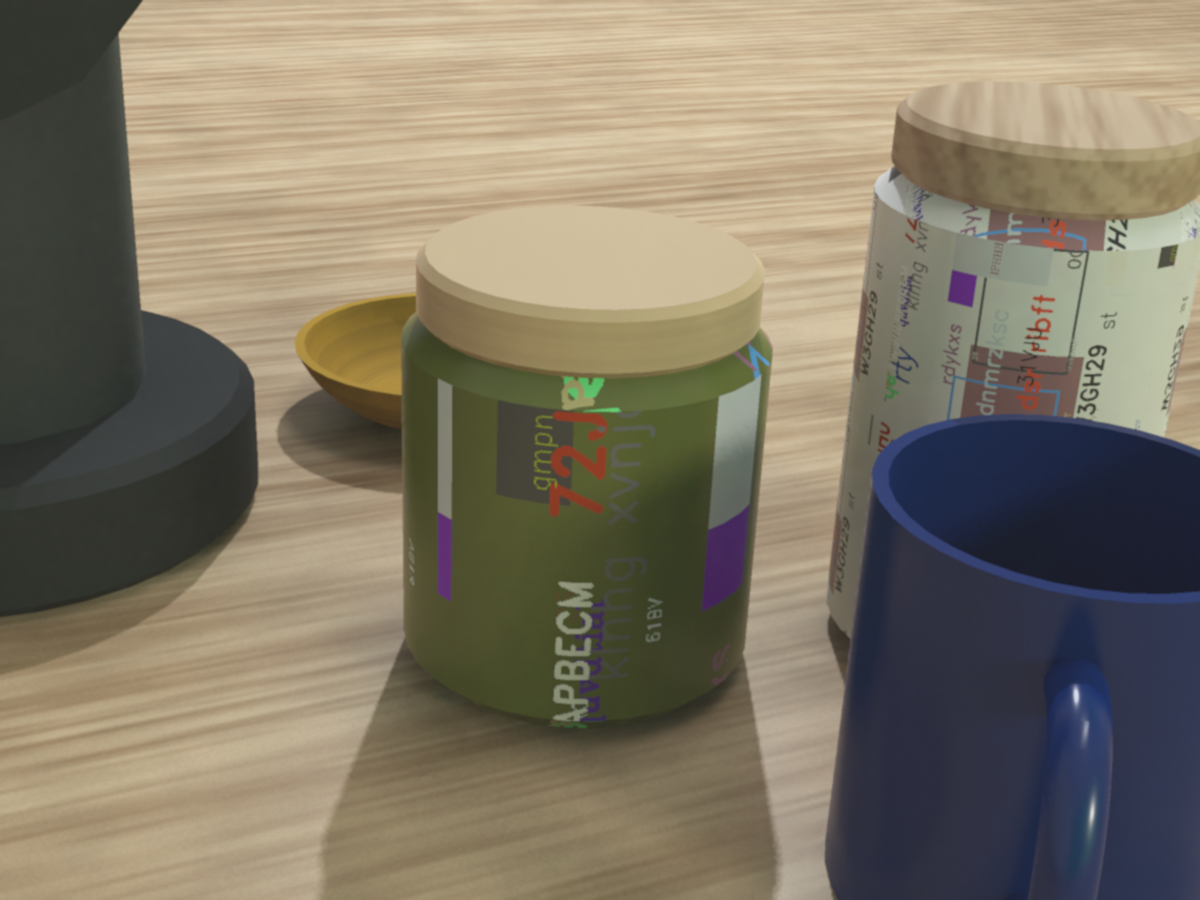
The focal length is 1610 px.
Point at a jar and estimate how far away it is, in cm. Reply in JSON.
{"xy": [581, 460], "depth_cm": 33.1}
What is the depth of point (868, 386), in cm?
37.3
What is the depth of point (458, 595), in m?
0.355
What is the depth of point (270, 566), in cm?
42.7
